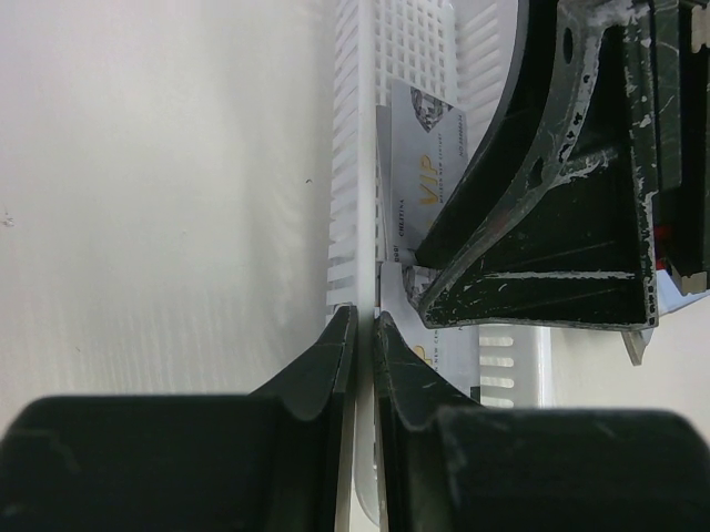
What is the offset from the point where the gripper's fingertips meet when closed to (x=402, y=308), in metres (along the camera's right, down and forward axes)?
(0.018, 0.000, 0.047)

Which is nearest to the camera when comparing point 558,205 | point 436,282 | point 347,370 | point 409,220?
point 347,370

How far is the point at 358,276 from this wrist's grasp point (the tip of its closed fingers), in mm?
16

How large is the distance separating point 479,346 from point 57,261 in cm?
18.8

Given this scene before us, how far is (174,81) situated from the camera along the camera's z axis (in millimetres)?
191

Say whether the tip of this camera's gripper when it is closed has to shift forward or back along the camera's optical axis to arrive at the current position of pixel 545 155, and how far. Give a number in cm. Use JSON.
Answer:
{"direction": "back", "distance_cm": 3.2}

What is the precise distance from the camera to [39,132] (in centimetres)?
16.9

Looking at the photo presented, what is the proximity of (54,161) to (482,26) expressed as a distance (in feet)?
0.709

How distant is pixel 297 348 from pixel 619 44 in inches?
6.02

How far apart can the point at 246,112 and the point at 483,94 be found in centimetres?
12.3

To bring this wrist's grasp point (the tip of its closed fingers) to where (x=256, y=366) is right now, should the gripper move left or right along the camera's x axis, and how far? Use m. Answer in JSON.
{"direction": "left", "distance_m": 0.045}

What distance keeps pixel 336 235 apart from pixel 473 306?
0.196 ft

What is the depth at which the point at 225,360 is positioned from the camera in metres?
0.179

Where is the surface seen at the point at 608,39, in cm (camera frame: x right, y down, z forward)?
(5.6, -5.1, 9.6)

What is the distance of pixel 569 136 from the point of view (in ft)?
0.357

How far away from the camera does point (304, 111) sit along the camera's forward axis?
0.678 feet

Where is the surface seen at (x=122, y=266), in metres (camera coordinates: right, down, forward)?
(-0.095, 0.000, 0.172)

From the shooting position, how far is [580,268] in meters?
0.140

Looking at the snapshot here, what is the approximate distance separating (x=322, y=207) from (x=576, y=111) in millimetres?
120

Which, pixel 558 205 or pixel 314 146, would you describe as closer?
pixel 558 205

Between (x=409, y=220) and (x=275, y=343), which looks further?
(x=409, y=220)

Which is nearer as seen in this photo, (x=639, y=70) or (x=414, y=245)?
(x=639, y=70)

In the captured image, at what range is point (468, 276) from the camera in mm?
154

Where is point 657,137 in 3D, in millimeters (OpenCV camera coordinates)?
(71, -31, 103)

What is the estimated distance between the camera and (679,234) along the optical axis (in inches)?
5.21

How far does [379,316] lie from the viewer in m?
0.135

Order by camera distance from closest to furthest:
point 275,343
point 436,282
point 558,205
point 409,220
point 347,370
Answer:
point 347,370, point 558,205, point 436,282, point 275,343, point 409,220
